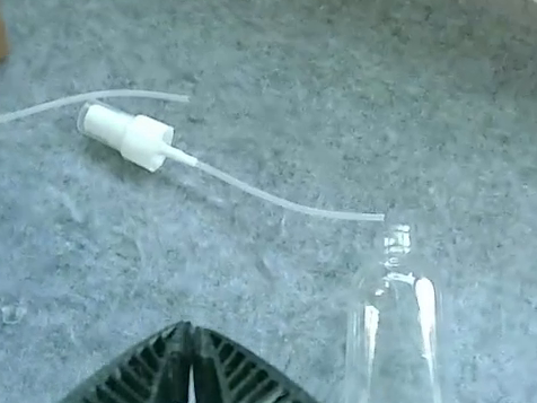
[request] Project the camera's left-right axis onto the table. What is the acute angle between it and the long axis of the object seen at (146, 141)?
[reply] Approximately 15°
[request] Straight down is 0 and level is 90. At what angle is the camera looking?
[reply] Approximately 31°
